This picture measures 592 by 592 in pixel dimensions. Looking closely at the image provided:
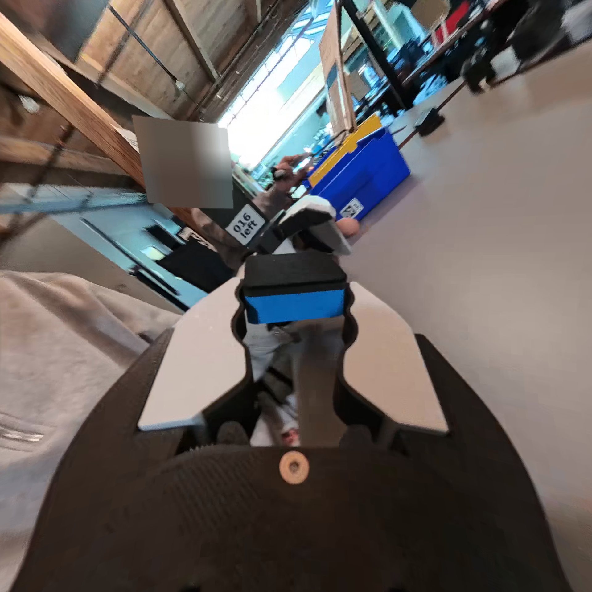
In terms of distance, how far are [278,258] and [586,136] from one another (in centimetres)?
31.2

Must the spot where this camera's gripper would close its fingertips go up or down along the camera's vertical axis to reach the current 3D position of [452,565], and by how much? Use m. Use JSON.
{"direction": "down", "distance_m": 0.050}

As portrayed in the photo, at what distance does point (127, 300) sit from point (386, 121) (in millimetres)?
4848

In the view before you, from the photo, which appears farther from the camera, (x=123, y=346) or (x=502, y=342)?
(x=123, y=346)

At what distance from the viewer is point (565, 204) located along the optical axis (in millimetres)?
193

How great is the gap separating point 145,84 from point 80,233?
8.247 ft

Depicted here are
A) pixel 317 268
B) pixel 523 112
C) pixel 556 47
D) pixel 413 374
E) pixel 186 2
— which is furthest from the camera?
pixel 186 2

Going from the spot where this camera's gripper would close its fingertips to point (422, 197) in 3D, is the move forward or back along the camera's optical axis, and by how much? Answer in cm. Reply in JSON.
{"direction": "forward", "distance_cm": 24.5}

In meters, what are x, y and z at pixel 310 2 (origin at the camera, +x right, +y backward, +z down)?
(0.260, -4.595, -5.427)

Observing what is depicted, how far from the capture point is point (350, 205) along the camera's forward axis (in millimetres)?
512

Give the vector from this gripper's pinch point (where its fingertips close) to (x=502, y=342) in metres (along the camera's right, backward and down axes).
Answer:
(0.133, -0.014, 0.037)

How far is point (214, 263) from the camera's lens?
4.667ft

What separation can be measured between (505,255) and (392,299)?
0.335 ft

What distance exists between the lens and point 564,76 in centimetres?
32.4

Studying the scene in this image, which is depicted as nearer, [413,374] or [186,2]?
[413,374]

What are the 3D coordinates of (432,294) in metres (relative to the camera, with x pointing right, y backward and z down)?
(0.128, -0.234, -0.001)

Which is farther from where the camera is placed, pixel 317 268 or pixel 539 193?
pixel 539 193

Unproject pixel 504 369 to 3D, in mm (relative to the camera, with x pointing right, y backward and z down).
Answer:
(124, -148, 44)

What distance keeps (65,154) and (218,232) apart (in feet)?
13.381

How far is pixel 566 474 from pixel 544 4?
69.2 centimetres

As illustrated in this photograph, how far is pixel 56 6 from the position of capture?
60.34 inches

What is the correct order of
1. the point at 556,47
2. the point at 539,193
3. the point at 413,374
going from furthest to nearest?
the point at 556,47 → the point at 539,193 → the point at 413,374

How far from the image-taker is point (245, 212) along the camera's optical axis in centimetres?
27.5

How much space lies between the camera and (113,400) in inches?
2.63

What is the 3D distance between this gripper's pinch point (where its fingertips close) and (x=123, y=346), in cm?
32.0

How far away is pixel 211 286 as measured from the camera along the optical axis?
1234 millimetres

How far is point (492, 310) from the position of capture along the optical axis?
0.179m
